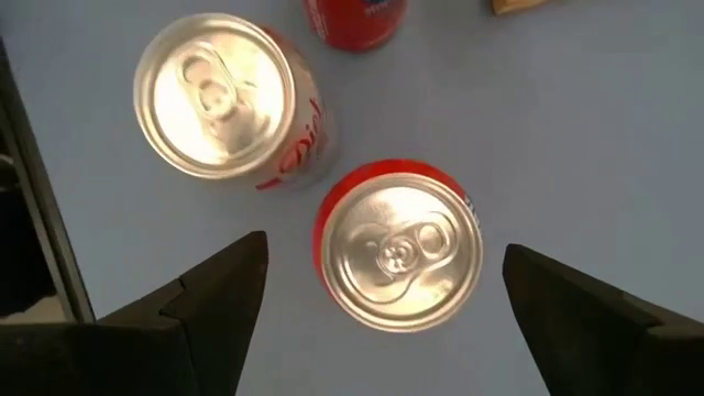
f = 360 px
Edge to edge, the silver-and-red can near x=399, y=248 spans 0.059 m.
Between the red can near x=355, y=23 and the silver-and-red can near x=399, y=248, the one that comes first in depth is the silver-and-red can.
